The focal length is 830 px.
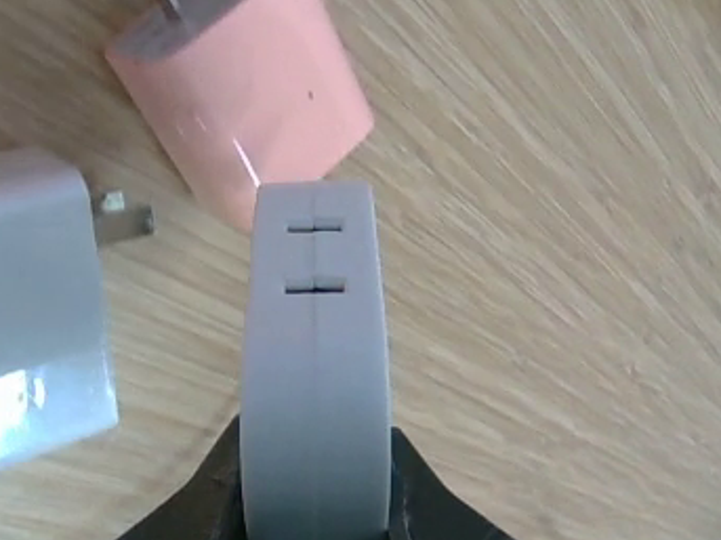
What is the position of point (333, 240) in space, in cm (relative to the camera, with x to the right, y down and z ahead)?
(-0.4, -0.4, 10.7)

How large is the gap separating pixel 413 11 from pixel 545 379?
162mm

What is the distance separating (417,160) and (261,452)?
0.158m

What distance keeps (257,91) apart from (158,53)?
20mm

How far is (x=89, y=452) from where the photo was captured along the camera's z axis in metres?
0.195

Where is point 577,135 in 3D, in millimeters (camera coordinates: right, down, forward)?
(73, -45, 285)

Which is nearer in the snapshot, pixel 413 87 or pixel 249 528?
pixel 249 528

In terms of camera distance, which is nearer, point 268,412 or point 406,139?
point 268,412

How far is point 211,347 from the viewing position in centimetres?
20.9

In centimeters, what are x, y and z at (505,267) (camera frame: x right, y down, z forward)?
(4.9, 0.0, 28.2)

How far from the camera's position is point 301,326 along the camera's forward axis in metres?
0.094

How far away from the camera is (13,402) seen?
5.78 inches

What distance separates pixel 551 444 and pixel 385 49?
19.6 centimetres

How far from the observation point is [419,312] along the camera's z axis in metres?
0.260

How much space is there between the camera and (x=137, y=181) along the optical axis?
182 mm

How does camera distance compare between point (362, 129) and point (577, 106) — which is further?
point (577, 106)

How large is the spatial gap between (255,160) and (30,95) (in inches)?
1.78

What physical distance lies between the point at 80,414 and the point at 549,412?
0.222 meters

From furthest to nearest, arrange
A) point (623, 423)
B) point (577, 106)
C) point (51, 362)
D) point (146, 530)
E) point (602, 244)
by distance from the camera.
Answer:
point (623, 423) > point (602, 244) > point (577, 106) > point (51, 362) > point (146, 530)

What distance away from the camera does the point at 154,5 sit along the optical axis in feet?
0.564

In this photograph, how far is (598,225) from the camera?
31.2 centimetres

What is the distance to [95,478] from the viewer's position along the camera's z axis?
0.198 metres

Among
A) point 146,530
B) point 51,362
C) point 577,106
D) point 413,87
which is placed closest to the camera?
point 146,530
